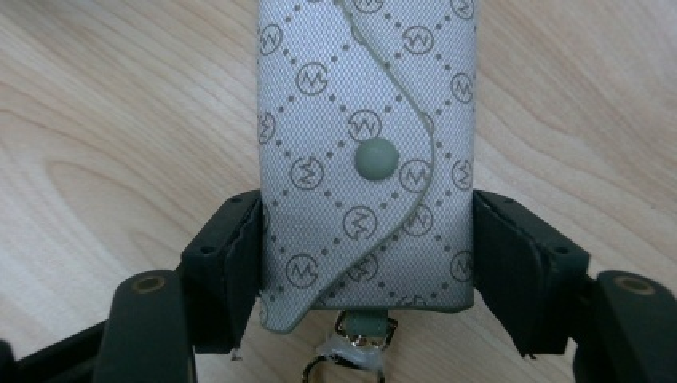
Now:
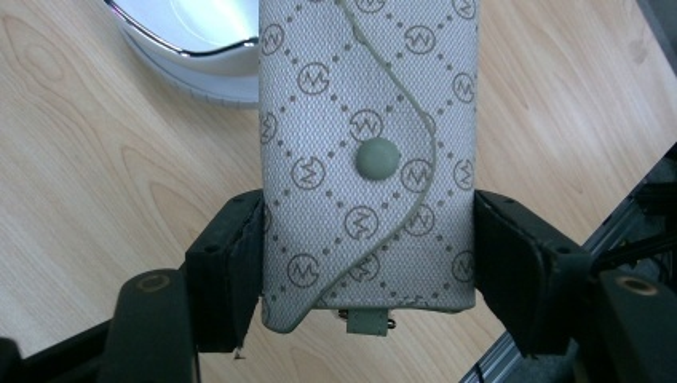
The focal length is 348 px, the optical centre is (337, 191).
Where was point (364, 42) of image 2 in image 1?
moved
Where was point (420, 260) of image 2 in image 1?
moved
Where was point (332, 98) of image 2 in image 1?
moved
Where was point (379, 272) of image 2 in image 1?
moved
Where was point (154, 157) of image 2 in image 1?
[42, 116]
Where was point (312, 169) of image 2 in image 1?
moved
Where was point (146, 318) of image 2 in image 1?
on the gripper
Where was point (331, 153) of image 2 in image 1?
moved
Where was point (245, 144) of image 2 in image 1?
[191, 53]
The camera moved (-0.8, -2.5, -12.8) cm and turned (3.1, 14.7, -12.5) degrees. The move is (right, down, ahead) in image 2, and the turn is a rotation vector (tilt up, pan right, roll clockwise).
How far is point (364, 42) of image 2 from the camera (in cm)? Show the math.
Same point in image 1: it moved, so can't triangulate
Depth: about 8.4 cm
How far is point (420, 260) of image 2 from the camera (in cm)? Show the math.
Same point in image 1: it moved, so can't triangulate
Depth: about 8.8 cm
